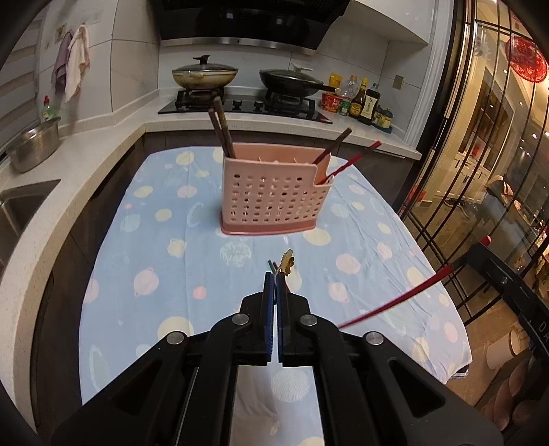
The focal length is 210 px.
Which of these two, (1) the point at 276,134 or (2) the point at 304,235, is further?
(1) the point at 276,134

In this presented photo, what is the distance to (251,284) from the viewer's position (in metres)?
0.30

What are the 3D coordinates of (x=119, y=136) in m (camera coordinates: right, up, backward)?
(-0.495, 0.275, -0.495)

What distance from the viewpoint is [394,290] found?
330 millimetres

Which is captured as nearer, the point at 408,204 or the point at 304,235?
the point at 304,235

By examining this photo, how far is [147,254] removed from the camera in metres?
0.30

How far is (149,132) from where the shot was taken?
0.63 metres

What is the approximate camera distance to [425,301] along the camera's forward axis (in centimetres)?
31.9

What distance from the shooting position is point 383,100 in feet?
3.69

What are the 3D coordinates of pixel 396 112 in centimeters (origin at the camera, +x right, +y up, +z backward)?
(76.0, 68.5, -102.8)

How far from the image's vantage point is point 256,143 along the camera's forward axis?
1.062 feet

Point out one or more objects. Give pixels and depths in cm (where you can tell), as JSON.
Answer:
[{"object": "tablecloth", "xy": [165, 268], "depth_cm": 28.7}, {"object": "gold spoon", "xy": [287, 265], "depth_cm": 20.7}, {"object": "chopstick", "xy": [395, 304]}, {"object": "pink perforated utensil holder", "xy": [275, 202], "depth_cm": 33.7}]

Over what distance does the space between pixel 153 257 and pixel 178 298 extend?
0.287ft

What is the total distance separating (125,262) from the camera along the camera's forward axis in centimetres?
27.5

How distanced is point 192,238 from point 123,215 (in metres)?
0.17

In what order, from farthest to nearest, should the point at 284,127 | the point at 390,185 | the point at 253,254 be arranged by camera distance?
the point at 390,185 > the point at 284,127 > the point at 253,254

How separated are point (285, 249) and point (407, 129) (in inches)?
44.28

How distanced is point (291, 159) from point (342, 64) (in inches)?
47.49
